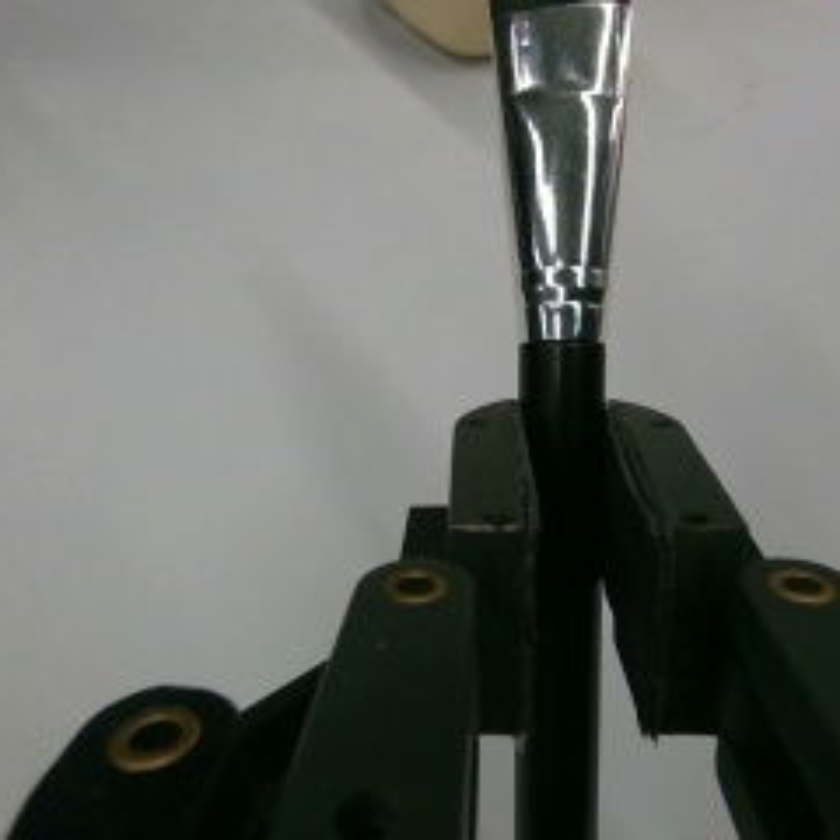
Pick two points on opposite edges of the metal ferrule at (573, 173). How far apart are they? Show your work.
Actual size ≈ 1.2 cm
Opposite edges: (509, 173), (617, 173)
Apparent size = 617 - 509 = 108 px
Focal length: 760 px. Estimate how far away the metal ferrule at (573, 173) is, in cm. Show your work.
Distance = focal length × actual size / apparent size = 760 × 1.2 / 108 = 8.4 cm
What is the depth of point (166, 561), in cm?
17.0
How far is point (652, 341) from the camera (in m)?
0.219
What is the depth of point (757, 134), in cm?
28.0
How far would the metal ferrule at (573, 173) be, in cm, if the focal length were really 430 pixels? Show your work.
Distance = focal length × actual size / apparent size = 430 × 1.2 / 108 = 4.8 cm
